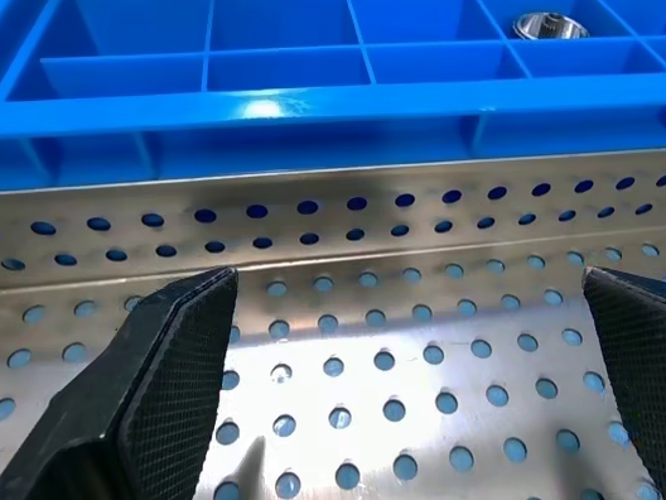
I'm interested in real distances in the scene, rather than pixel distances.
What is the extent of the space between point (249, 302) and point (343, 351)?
0.111 ft

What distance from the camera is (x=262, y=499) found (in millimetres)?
125

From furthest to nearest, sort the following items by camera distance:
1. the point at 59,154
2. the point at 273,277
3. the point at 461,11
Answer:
the point at 461,11
the point at 273,277
the point at 59,154

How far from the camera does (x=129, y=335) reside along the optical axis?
71mm

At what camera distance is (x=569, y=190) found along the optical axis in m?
0.158

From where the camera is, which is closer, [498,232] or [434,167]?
[434,167]

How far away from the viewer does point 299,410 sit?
0.455 feet

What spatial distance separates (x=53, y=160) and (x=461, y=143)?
0.110 meters

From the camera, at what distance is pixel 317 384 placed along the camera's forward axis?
5.64 inches

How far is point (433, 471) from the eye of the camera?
0.128 meters

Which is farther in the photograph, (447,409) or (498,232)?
(498,232)

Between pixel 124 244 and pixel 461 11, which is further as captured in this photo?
pixel 461 11

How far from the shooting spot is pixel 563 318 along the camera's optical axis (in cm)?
15.6

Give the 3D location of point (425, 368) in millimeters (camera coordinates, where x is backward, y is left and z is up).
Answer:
(-146, -27, -35)

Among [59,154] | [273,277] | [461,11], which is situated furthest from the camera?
[461,11]

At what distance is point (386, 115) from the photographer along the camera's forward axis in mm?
124

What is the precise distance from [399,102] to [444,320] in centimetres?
6.9

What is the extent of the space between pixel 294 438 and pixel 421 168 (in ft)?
0.269

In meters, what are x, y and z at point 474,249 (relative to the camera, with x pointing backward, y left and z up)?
(-0.172, -0.050, 0.000)

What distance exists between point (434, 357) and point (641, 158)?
9.0cm

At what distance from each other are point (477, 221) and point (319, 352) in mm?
67

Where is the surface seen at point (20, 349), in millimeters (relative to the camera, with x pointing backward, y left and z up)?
(-149, 92, -29)

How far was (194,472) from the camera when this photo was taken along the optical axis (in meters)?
0.078
